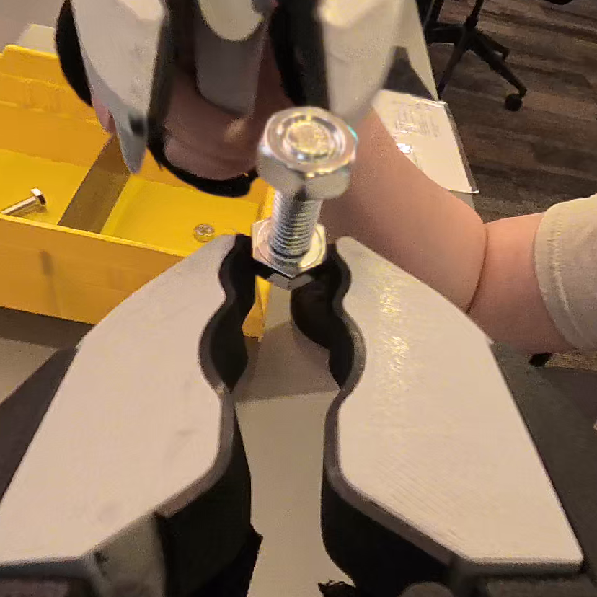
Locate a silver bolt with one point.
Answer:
(295, 190)

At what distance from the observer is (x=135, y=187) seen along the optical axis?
1.800 feet

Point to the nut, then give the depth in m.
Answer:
(288,257), 0.124 m

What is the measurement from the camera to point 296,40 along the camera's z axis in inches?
5.48

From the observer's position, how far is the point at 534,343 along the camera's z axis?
0.392 metres

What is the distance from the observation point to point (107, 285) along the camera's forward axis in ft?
1.287

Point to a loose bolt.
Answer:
(24,204)

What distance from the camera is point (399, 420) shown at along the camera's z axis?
0.081 meters

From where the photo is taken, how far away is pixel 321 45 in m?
0.115

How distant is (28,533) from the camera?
6.7 centimetres

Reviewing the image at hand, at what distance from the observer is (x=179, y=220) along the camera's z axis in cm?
53.0
